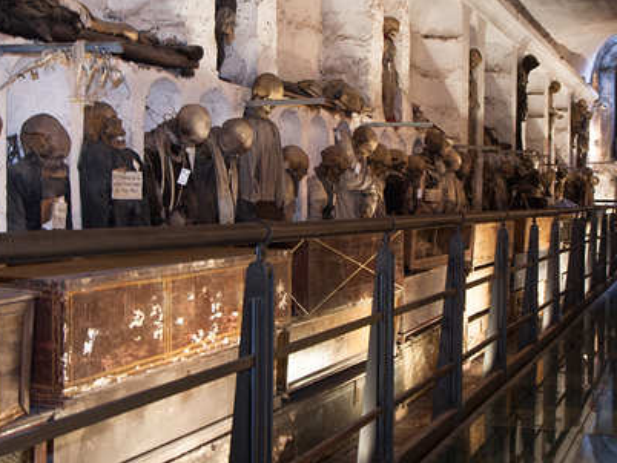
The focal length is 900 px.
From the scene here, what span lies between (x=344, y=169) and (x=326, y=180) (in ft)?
0.85

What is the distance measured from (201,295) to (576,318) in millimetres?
5447

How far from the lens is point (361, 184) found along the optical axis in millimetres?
9427

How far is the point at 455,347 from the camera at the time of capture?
4.27 meters

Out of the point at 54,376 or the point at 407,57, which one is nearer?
the point at 54,376

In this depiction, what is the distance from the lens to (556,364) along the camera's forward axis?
6.27 meters

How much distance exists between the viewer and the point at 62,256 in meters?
1.70

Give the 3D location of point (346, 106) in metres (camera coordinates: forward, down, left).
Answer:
(10.29, -1.44, -0.43)

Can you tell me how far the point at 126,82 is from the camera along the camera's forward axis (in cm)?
680

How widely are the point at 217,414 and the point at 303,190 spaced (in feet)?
19.0

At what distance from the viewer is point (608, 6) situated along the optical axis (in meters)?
19.9

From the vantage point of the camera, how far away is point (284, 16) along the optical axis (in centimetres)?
1124

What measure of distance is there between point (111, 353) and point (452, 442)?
5.59 feet

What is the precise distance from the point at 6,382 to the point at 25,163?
2.64 meters

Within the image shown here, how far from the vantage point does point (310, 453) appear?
2811mm

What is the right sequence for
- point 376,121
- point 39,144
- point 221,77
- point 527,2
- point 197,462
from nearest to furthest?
point 197,462 → point 39,144 → point 221,77 → point 376,121 → point 527,2

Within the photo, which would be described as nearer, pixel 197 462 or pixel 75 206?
pixel 197 462

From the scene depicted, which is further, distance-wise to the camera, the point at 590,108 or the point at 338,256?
the point at 590,108

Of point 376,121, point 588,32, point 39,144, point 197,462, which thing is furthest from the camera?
point 588,32

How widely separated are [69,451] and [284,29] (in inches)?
338

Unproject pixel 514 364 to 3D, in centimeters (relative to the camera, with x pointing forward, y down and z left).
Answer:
(579, 85, -132)

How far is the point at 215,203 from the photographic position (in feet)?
22.6

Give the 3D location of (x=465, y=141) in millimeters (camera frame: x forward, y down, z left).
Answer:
(15850, -1586, -2777)
